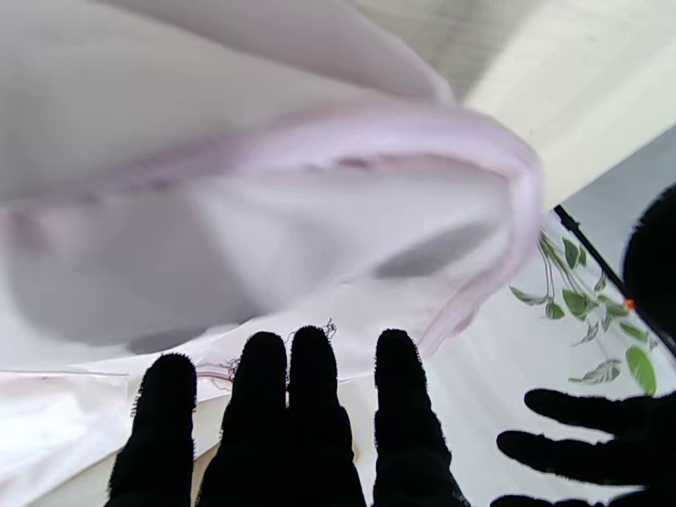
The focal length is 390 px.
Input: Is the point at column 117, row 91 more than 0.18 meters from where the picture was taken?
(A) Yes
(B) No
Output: B
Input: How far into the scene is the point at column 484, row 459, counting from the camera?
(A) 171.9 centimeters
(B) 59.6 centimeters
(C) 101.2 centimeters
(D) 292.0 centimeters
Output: B
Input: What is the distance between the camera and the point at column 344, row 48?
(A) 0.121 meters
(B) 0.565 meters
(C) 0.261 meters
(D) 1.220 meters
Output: A
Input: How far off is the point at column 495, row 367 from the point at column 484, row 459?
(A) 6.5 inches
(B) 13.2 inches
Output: A
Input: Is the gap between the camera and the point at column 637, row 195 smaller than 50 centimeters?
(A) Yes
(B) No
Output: B
